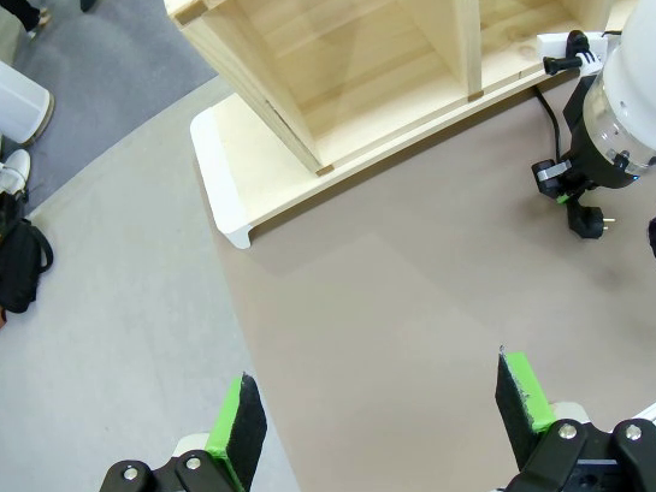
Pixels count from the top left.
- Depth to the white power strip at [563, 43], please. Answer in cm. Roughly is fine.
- 32 cm.
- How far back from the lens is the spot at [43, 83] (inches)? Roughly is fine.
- It's 88 in away.
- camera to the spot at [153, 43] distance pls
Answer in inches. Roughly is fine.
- Maybe 76 in.
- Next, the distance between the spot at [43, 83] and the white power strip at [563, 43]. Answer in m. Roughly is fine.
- Close to 2.92 m.
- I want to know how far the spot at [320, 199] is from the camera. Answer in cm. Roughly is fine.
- It's 55 cm away.
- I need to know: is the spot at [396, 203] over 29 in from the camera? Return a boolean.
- false
